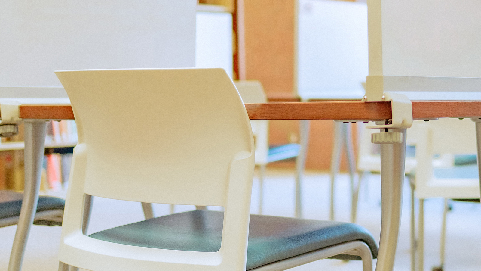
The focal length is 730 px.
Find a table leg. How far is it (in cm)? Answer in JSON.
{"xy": [300, 164], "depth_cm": 394.6}
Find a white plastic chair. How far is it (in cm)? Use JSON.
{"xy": [263, 135], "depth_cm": 409.6}
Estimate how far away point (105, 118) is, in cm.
213.6
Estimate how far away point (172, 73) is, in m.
2.039
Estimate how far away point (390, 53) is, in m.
2.141
